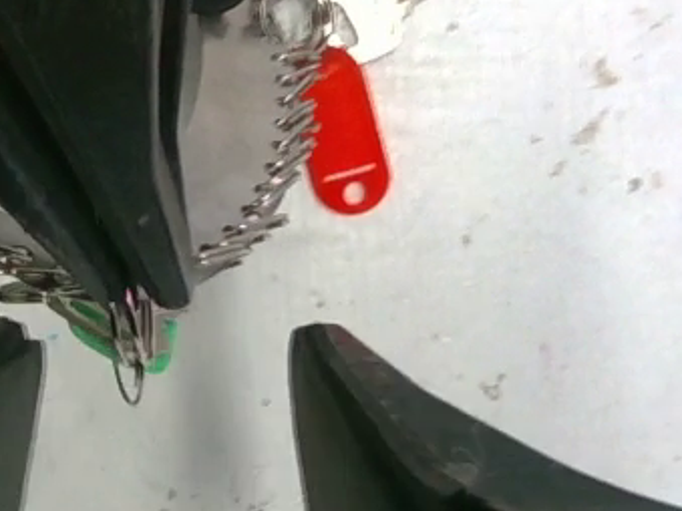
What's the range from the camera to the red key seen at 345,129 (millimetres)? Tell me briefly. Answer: 252 mm from the camera.
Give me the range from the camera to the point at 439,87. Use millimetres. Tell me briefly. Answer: 256 mm from the camera.
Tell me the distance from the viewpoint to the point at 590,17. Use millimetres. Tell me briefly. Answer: Somewhere near 260 mm.
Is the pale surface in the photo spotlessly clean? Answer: No, it's marked with specks.
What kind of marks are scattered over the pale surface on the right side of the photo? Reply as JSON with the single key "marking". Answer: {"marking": "small dark specks and stains"}
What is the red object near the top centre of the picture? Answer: A plastic key tag
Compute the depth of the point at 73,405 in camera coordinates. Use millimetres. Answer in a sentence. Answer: The camera is 248 mm from the point at 73,405.
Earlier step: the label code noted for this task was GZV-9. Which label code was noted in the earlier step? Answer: The label code noted earlier was GZV-9.
